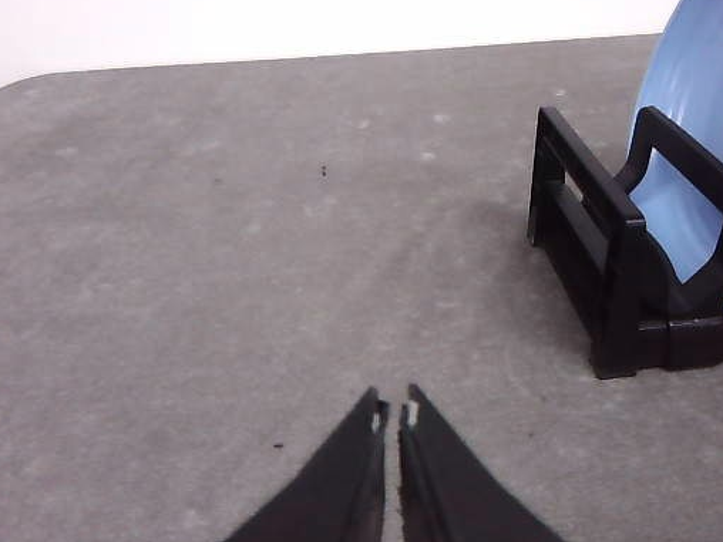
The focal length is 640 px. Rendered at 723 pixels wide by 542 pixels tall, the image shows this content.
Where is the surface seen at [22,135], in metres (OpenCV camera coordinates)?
(-0.311, -0.125, 0.610)

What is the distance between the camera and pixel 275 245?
1.378ft

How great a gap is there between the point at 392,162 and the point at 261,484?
0.300m

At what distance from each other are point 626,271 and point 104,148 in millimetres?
466

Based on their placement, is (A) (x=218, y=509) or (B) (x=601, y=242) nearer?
(A) (x=218, y=509)

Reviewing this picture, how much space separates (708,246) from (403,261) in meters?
0.166

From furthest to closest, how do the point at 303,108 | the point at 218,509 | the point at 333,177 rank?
the point at 303,108 > the point at 333,177 > the point at 218,509

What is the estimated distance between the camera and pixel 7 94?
2.366 feet

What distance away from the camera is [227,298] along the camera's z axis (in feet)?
1.234

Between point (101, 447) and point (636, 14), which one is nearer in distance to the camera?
point (101, 447)

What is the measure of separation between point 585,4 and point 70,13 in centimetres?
56.4

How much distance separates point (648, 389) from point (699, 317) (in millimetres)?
40

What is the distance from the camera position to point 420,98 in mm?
615

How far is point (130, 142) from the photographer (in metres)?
0.577

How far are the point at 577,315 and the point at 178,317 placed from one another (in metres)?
0.217

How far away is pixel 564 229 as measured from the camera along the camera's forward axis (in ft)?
1.129

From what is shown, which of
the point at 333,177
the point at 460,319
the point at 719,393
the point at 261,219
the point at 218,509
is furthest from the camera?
the point at 333,177

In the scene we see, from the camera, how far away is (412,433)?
10.3cm

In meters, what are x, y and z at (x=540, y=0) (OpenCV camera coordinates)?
(0.195, -0.296, 0.692)

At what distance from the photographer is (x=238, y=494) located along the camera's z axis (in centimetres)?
26.7

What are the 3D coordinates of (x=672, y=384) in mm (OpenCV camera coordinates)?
(143, 52, 294)

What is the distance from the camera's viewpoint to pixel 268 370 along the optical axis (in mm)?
324

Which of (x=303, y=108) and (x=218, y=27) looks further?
(x=218, y=27)
